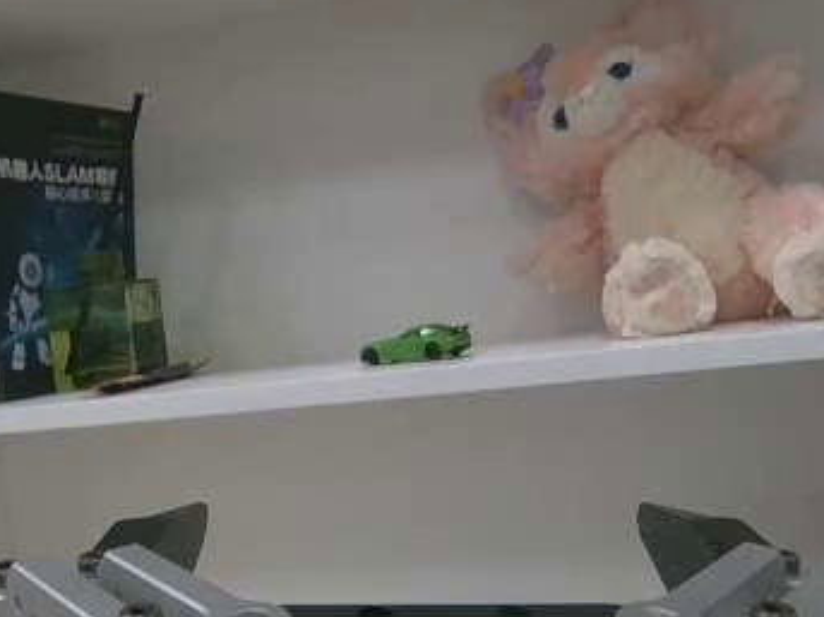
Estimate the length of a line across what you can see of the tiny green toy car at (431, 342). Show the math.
True size ≈ 8.1 cm
Edges: (360, 350), (472, 338)
Size in the image = √((472 - 360)² + (350 - 338)²) = 113 px
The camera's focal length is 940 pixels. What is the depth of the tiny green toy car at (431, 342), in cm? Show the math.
Distance = focal length · true size / size in the image = 940 · 8.1 / 113 = 67.4 cm
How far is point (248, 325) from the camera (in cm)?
89.9
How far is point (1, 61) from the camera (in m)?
0.933
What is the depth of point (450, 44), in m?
0.832
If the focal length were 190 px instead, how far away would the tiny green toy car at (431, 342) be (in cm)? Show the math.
Distance = focal length · true size / size in the image = 190 · 8.1 / 113 = 13.6 cm
